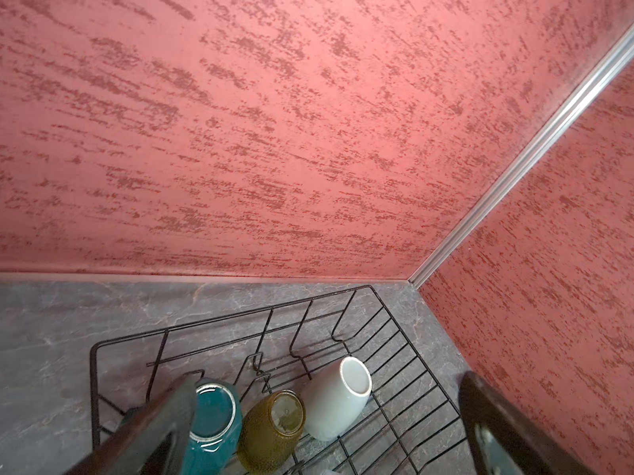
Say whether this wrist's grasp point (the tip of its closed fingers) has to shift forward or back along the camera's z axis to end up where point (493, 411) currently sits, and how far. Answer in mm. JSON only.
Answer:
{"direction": "back", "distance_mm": 21}

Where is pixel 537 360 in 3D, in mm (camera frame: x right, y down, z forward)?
(564, 292, 659)

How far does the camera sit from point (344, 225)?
0.609 m

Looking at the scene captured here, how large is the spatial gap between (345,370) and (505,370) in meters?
0.613

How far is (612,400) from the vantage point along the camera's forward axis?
1.805 ft

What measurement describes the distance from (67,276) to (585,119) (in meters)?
1.098

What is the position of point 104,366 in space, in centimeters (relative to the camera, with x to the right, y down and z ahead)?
(-27.7, 15.7, 36.0)

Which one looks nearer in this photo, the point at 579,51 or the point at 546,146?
the point at 579,51

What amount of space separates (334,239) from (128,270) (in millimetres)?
402

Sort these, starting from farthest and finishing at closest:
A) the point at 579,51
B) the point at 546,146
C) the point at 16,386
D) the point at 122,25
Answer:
the point at 546,146
the point at 579,51
the point at 16,386
the point at 122,25

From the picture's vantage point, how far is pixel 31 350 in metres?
0.339

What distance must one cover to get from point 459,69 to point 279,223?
40.8 centimetres

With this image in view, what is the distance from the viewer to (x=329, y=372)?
0.374m

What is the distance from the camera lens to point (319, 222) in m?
0.572

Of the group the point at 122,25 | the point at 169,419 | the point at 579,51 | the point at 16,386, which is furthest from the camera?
the point at 579,51

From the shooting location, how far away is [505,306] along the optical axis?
28.68 inches

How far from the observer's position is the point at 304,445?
0.403 meters

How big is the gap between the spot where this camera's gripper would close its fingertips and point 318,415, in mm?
332

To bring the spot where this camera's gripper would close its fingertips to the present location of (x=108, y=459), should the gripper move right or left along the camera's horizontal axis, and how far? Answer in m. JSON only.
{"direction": "left", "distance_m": 0.051}

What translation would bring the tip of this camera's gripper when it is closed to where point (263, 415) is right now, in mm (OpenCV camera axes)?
(-65, 143, 216)

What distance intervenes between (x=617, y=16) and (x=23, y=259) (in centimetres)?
112.5

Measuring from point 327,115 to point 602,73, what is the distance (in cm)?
68.8

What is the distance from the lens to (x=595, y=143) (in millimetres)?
604

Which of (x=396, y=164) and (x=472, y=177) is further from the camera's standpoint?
(x=472, y=177)

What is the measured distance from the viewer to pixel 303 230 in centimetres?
57.1

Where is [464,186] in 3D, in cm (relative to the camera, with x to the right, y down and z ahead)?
(39.6, -12.8, 69.7)

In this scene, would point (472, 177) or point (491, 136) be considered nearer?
point (491, 136)
